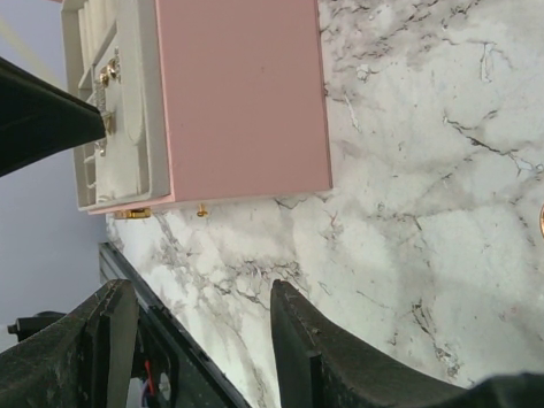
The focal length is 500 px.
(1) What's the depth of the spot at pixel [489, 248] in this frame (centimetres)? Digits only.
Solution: 16.8
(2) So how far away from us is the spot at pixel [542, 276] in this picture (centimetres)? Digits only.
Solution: 15.3
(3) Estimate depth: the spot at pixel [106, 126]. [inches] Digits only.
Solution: 11.9
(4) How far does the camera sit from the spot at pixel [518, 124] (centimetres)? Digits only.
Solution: 15.7
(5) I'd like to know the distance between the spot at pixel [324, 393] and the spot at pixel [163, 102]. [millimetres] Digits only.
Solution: 153
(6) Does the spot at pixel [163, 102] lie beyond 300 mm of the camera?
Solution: no
